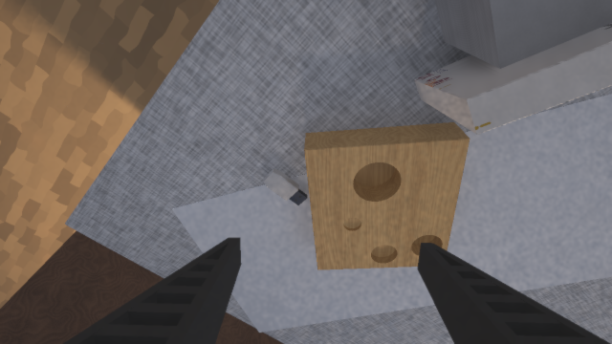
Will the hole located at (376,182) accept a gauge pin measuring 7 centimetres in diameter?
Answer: nope
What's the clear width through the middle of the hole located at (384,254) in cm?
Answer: 2
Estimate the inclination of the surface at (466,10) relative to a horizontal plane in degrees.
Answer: 90
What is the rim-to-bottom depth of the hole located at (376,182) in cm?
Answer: 2
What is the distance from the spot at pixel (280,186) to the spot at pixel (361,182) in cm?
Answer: 7
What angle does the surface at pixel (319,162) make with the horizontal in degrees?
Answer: 0
